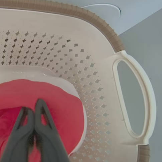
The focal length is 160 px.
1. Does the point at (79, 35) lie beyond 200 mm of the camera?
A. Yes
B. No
A
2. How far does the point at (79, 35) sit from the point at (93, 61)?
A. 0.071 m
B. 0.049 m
B
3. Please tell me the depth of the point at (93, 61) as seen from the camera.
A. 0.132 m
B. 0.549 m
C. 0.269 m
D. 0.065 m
C
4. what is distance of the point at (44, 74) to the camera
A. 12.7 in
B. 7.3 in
A
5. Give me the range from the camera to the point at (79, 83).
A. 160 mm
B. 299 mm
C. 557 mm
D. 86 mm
B
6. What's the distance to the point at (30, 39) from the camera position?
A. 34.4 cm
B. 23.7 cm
B
